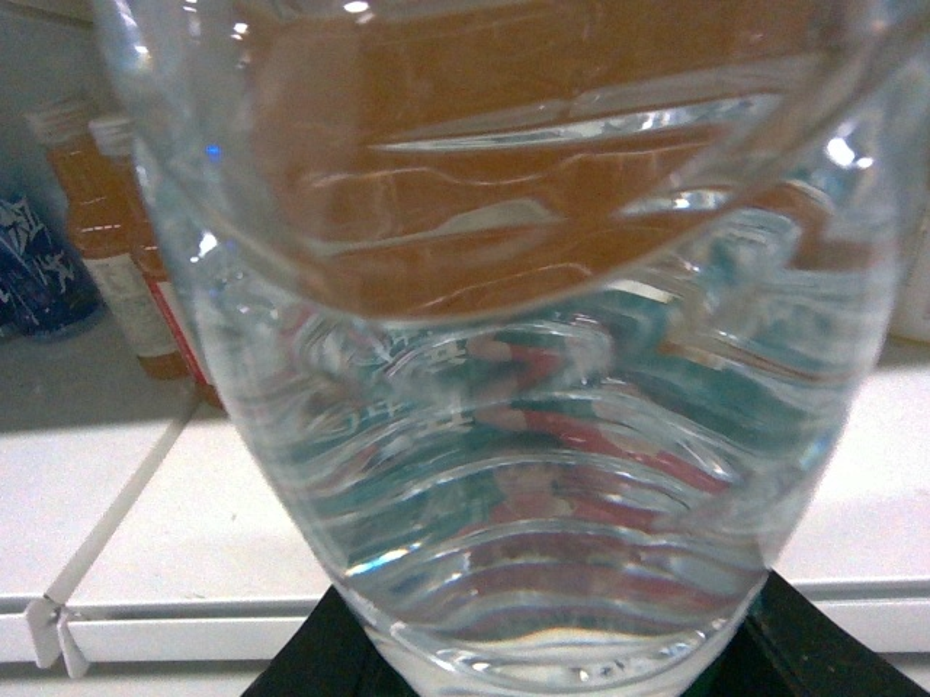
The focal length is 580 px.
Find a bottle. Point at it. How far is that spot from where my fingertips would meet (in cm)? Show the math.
Where the fingertips would meet: at (528, 489), depth ≈ 10.1 cm
Bottle: at (98, 211), depth ≈ 37.9 cm
Ahead = object depth − fingertip depth = 37.9 − 10.1 = 27.8 cm
Right of the fingertips ≈ -25.8 cm
Down from the fingertips ≈ -11.9 cm
Straight-line distance = √(ahead² + right² + down²) = √(27.8² + (-25.8)² + (-11.9)²) = 39.8 cm
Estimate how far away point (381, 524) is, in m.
0.165
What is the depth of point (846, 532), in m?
0.265
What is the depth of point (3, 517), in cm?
35.0
